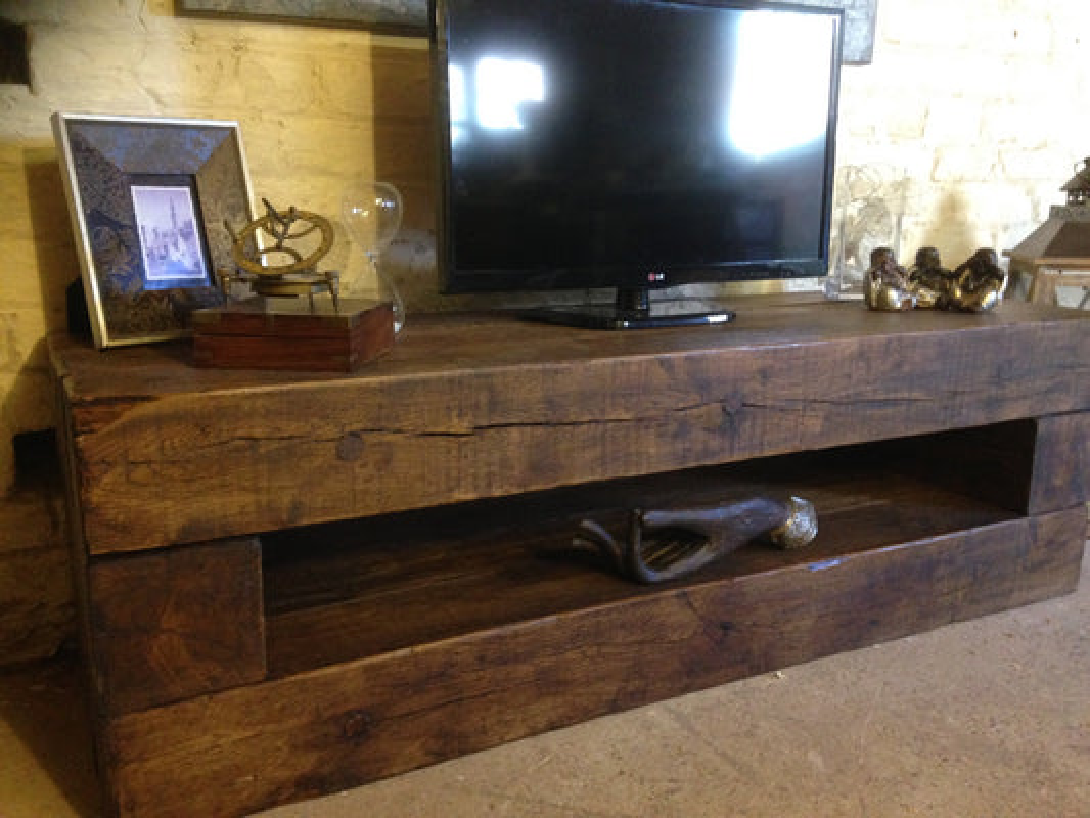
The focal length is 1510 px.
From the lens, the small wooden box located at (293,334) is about 63.3 in away.
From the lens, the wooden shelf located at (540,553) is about 77.3 in away.
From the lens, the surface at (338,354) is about 63.3 in away.
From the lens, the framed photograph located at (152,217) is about 70.6 in away.
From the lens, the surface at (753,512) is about 76.8 in away.
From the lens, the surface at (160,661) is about 62.2 in away.
